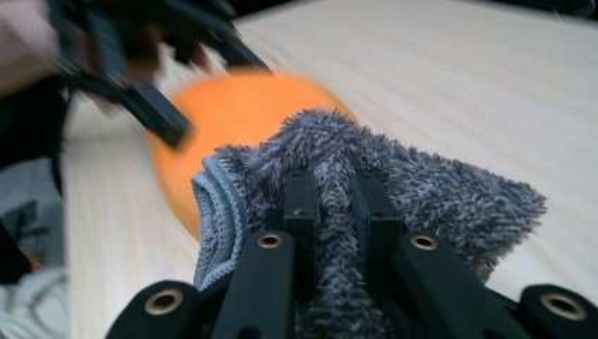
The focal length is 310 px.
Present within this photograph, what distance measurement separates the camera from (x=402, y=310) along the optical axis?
2.50 inches

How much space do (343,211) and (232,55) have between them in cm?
15.5

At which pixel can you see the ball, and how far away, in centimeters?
(233, 120), 15.3 centimeters

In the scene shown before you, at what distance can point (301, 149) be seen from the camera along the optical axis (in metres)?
0.105

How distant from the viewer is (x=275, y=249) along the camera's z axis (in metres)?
0.065

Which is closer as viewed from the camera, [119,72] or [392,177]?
[392,177]

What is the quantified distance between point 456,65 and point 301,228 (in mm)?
354

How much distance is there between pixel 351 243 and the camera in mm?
80

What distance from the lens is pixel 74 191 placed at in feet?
0.869

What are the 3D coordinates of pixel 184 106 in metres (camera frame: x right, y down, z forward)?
(-0.064, -0.035, 0.171)

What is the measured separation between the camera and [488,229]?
0.282 ft

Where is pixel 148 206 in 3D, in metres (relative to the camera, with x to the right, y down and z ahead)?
(-0.118, 0.030, 0.240)

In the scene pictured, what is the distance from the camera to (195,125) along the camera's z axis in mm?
161

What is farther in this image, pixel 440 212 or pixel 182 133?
pixel 182 133

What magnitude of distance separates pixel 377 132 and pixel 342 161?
18.6cm

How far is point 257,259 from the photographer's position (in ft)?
0.204

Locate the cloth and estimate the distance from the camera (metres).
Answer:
(422, 191), 0.092 metres

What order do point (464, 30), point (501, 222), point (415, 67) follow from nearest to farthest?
point (501, 222)
point (415, 67)
point (464, 30)

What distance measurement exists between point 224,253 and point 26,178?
1.788 m
